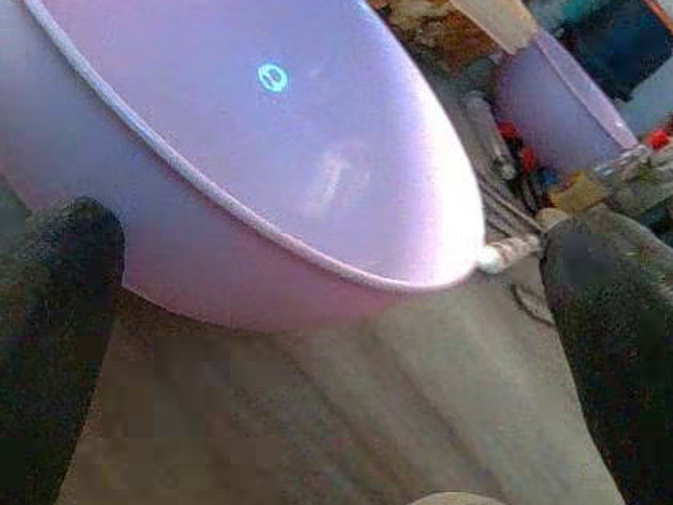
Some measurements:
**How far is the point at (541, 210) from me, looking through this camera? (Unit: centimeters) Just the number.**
44.1

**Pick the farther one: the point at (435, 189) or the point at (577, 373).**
point at (435, 189)

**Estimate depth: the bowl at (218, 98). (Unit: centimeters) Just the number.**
20.4

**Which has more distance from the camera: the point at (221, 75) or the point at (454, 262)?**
point at (221, 75)

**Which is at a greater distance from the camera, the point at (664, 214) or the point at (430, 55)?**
point at (664, 214)

